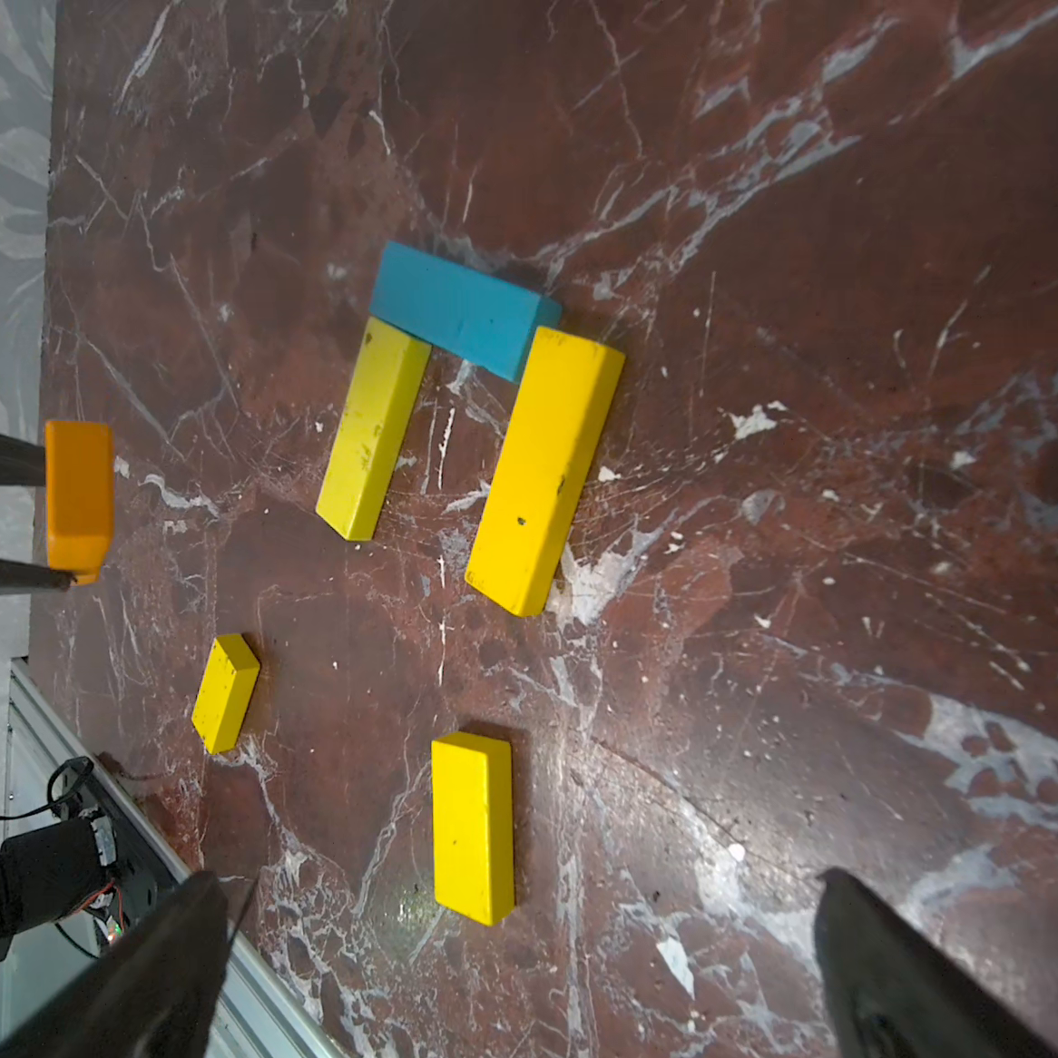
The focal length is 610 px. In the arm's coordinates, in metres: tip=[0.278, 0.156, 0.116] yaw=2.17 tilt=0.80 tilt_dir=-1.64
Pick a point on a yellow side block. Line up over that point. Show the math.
Yellow side block: at (569, 372)
Where the gripper would land: (754, 732)
Error right in the picture ≈ -0.055 m
Error up in the picture ≈ 0.105 m
Picture right, in the arm's axes = (cos(yaw), sin(yaw)) = (cos(2.17), sin(2.17)) = (-0.564, 0.826)
Picture up, in the arm's axes = (-sin(yaw), cos(yaw)) = (-0.826, -0.564)
Move = error right · picture right + error up · picture up = -0.055 · (-0.564, 0.826) + 0.105 · (-0.826, -0.564) = (-0.056, -0.105) m
New position = tip + move = (0.278, 0.156) + (-0.056, -0.105) = (0.222, 0.051) m
Distance to move = √((-0.056)² + (-0.105)²) = 0.119 m
Lined up already (within 0.02 m)? 0.119 ≥ 0.02, so no
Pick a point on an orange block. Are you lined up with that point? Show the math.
Orange block: at (79, 444)
Where the gripper would land: (754, 732)
Error right in the picture ≈ -0.126 m
Error up in the picture ≈ 0.075 m
Picture right, in the arm's axes = (cos(yaw), sin(yaw)) = (cos(2.17), sin(2.17)) = (-0.564, 0.826)
Picture up, in the arm's axes = (-sin(yaw), cos(yaw)) = (-0.826, -0.564)
Move = error right · picture right + error up · picture up = -0.126 · (-0.564, 0.826) + 0.075 · (-0.826, -0.564) = (0.009, -0.146) m
New position = tip + move = (0.278, 0.156) + (0.009, -0.146) = (0.287, 0.010) m
Distance to move = √(0.009² + (-0.146)²) = 0.146 m
Lined up (within 0.02 m)? 0.146 ≥ 0.02, so no
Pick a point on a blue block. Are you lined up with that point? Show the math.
Blue block: at (455, 308)
Where the gripper would land: (754, 732)
Error right in the picture ≈ -0.108 m
Error up in the picture ≈ 0.137 m
Picture right, in the arm's axes = (cos(yaw), sin(yaw)) = (cos(2.17), sin(2.17)) = (-0.564, 0.826)
Picture up, in the arm's axes = (-sin(yaw), cos(yaw)) = (-0.826, -0.564)
Move = error right · picture right + error up · picture up = -0.108 · (-0.564, 0.826) + 0.137 · (-0.826, -0.564) = (-0.052, -0.166) m
New position = tip + move = (0.278, 0.156) + (-0.052, -0.166) = (0.226, -0.010) m
Distance to move = √((-0.052)² + (-0.166)²) = 0.174 m
Lined up (within 0.02 m)? 0.174 ≥ 0.02, so no
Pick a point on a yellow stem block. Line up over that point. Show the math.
Yellow stem block: at (473, 761)
Where the gripper would land: (754, 732)
Error right in the picture ≈ -0.100 m
Error up in the picture ≈ -0.025 m
Picture right, in the arm's axes = (cos(yaw), sin(yaw)) = (cos(2.17), sin(2.17)) = (-0.564, 0.826)
Picture up, in the arm's axes = (-sin(yaw), cos(yaw)) = (-0.826, -0.564)
Move = error right · picture right + error up · picture up = -0.100 · (-0.564, 0.826) + (-0.025) · (-0.826, -0.564) = (0.077, -0.069) m
New position = tip + move = (0.278, 0.156) + (0.077, -0.069) = (0.355, 0.087) m
Distance to move = √(0.077² + (-0.069)²) = 0.103 m
Lined up already (within 0.02 m)? 0.103 ≥ 0.02, so no
